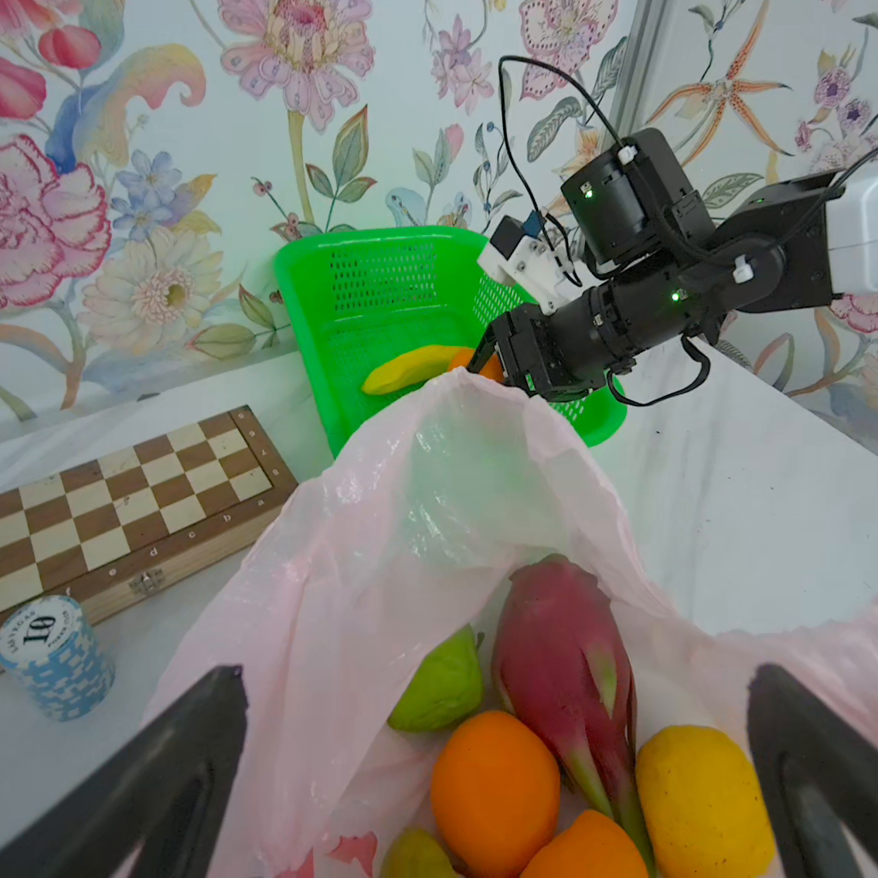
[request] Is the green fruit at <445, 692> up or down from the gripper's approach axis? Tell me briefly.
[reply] You'd move down.
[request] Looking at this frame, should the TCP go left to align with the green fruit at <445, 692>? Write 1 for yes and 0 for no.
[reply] 1
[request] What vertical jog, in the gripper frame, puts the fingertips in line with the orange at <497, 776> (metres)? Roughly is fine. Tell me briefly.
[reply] Go 0.22 m down.
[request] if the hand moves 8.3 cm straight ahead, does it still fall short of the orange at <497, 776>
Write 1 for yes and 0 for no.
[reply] 1
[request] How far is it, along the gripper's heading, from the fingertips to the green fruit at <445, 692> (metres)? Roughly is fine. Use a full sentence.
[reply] Measured along the approach axis, the fingertips are short of the green fruit at <445, 692> by 0.16 m.
